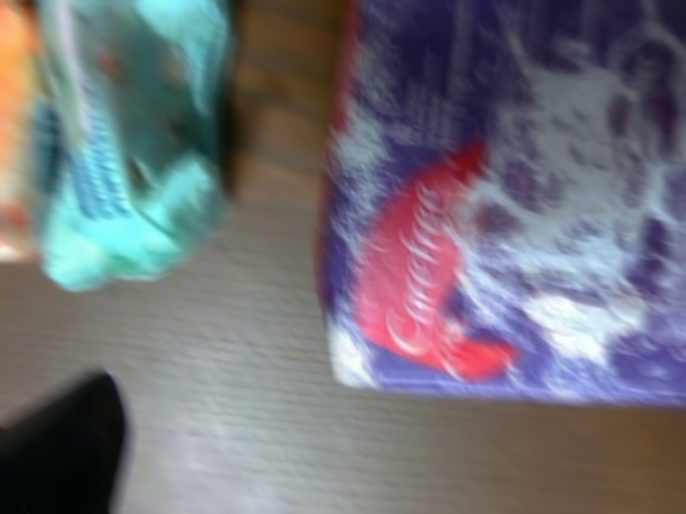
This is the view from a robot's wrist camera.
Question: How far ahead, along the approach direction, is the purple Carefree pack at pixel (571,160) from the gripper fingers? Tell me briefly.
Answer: About 5.7 centimeters.

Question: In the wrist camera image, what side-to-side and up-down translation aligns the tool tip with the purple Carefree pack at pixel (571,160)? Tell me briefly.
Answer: The offset is 3.9 centimeters to the right and 2.1 centimeters up.

